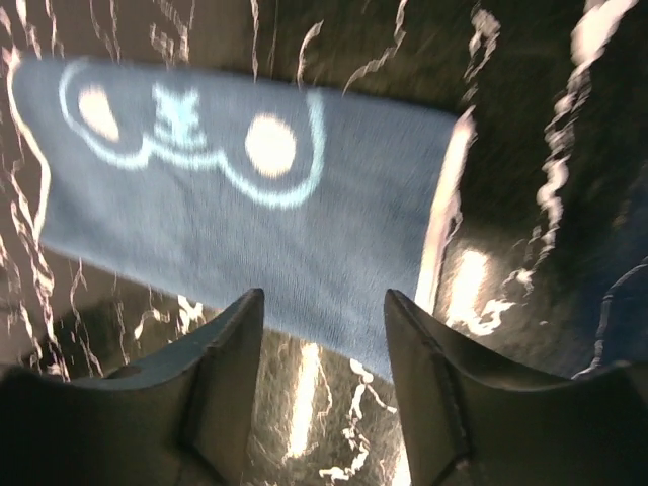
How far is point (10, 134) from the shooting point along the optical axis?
0.281 metres

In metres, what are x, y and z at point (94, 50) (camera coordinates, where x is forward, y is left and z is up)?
(0.224, 0.133, 0.113)

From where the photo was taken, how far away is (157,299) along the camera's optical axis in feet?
0.918

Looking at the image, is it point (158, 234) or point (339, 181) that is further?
point (158, 234)

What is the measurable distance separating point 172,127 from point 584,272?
0.198 metres

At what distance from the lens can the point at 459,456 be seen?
6.8 cm

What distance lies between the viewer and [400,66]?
16.3 cm

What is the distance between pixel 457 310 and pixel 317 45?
5.45 inches

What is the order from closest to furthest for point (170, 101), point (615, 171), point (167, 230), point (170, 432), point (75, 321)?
point (170, 432)
point (615, 171)
point (170, 101)
point (167, 230)
point (75, 321)

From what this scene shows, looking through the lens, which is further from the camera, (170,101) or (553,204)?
(170,101)

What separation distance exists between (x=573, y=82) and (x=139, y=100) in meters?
0.189

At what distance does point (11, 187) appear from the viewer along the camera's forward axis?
0.996 ft

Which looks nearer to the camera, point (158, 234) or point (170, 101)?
point (170, 101)

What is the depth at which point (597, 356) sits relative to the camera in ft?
0.567

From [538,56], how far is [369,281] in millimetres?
111

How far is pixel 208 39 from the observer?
0.194m

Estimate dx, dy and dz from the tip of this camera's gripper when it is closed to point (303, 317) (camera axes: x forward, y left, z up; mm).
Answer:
(59, 11, -17)

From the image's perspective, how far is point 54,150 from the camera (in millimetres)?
239

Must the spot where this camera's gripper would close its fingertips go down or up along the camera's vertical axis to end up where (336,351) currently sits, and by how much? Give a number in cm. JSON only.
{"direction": "down", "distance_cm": 3.6}

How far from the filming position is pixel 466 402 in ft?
0.212

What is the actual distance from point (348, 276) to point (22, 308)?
346 mm

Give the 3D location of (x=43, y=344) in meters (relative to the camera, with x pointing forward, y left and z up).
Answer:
(0.374, 0.272, -0.093)

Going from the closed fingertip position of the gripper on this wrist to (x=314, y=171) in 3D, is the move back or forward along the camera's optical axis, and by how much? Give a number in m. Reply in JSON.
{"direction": "forward", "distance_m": 0.024}

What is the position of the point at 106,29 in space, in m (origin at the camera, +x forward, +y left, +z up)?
(0.216, 0.122, 0.120)

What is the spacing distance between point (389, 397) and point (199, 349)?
0.543ft

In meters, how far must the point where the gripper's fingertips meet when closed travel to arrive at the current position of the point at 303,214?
0.050

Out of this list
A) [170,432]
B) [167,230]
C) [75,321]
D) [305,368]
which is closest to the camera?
[170,432]
